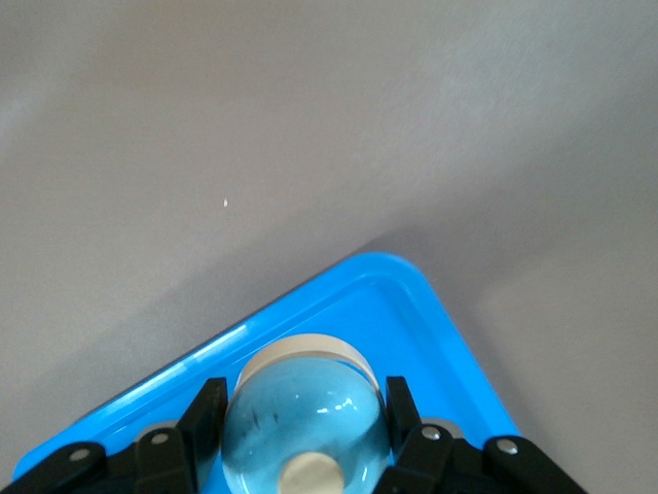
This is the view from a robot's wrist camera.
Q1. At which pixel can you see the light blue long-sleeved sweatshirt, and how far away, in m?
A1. Light blue long-sleeved sweatshirt not visible.

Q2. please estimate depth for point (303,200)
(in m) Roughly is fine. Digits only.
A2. 0.27

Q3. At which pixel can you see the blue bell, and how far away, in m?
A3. (309,422), 0.12 m

